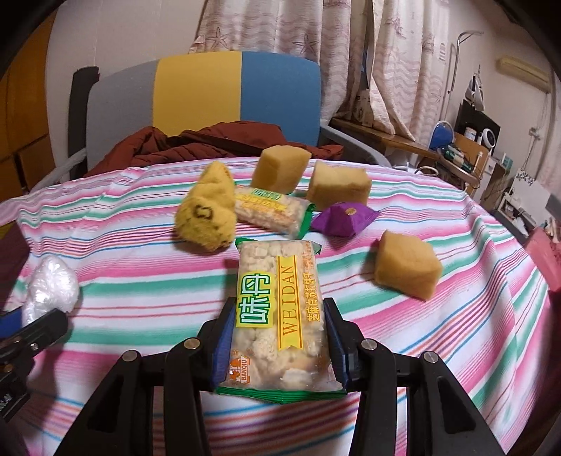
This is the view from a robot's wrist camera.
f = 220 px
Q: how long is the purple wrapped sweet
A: ~62 millimetres
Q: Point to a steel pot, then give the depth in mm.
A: Can't see any steel pot
